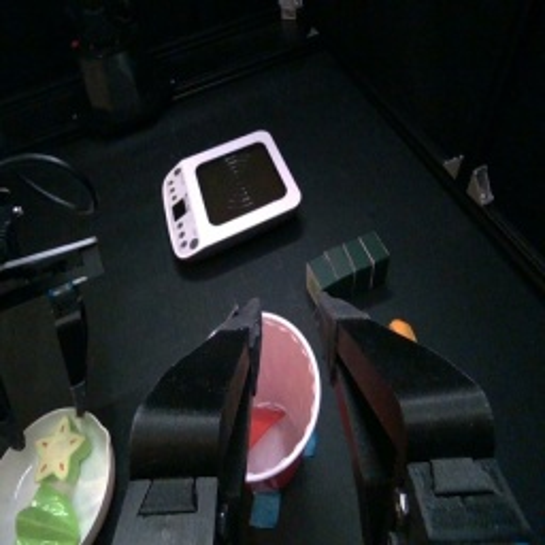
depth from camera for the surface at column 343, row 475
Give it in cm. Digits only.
32.6

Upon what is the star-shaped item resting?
The star-shaped item is resting on a plate.

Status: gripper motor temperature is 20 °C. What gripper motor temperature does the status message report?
20 °C

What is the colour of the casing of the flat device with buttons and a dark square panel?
The casing of the device is white.

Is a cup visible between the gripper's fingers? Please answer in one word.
Yes

